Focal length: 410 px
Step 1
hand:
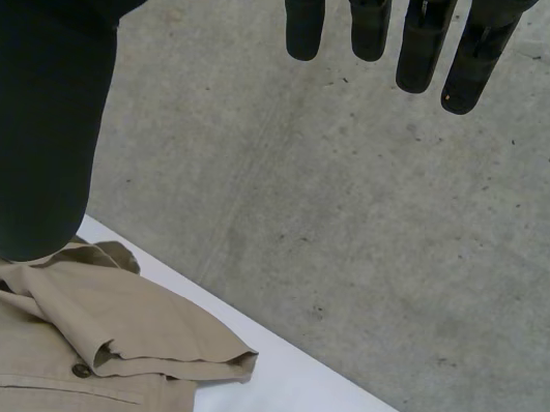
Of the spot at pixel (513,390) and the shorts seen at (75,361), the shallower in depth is the shorts seen at (75,361).
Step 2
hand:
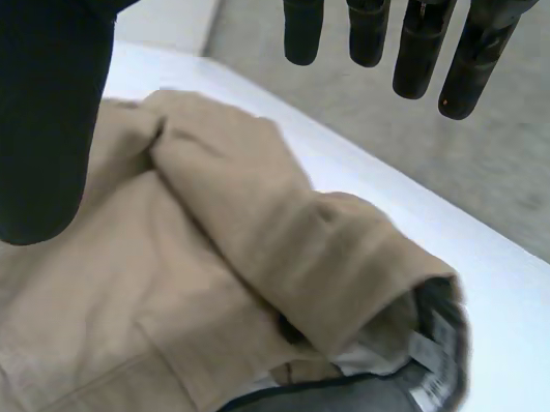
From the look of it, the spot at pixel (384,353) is 25.6cm from the camera.
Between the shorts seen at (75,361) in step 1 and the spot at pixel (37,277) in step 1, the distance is 10.3cm.
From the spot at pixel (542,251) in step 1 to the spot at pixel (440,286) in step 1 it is 14.9cm.
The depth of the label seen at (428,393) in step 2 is 24.3cm.
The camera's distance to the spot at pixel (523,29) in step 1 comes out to 55.7cm.
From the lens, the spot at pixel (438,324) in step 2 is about 23.4cm away.
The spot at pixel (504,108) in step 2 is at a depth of 63.8cm.
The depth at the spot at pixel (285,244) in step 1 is 68.3cm.
